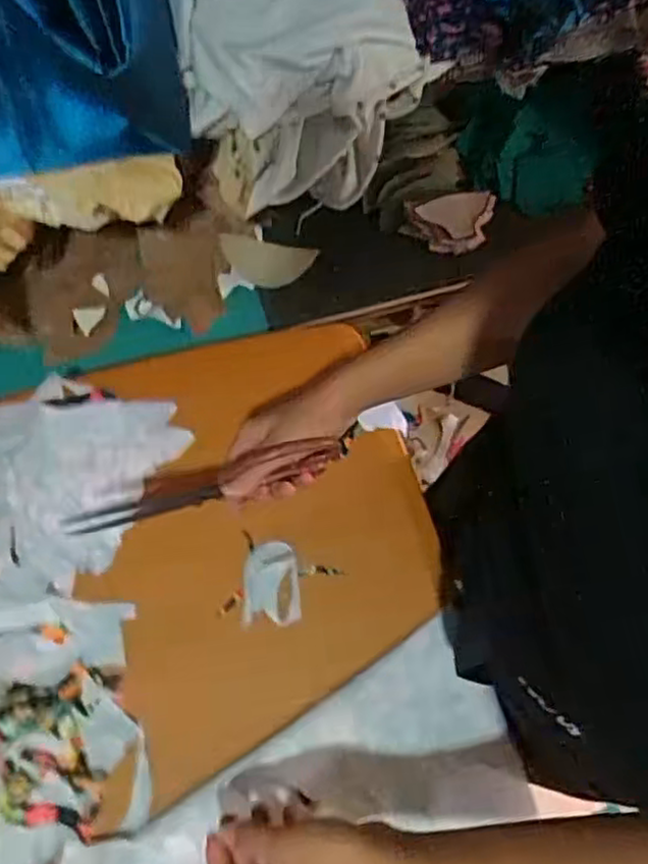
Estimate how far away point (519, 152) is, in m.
0.742
